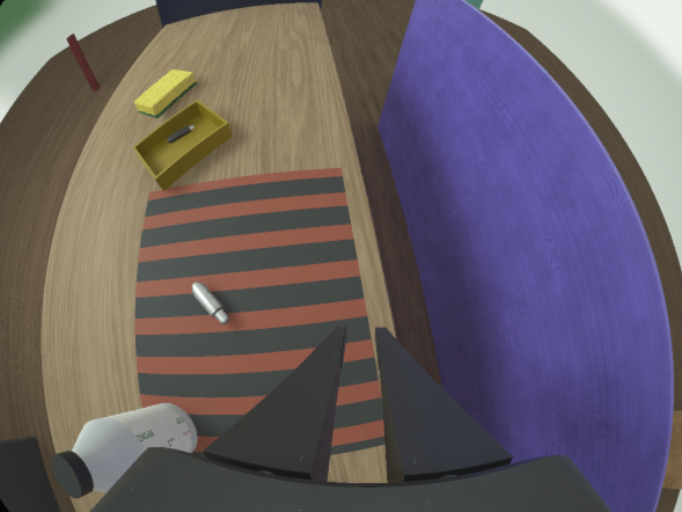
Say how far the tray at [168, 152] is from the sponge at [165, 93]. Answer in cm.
13.4 centimeters.
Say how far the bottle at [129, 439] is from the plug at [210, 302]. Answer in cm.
15.2 centimeters.
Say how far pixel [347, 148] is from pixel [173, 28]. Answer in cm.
76.3 centimeters.
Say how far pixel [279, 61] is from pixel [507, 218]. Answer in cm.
55.1 centimeters.
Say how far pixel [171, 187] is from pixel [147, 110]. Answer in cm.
19.2 centimeters.
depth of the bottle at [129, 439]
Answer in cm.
11.4 centimeters.
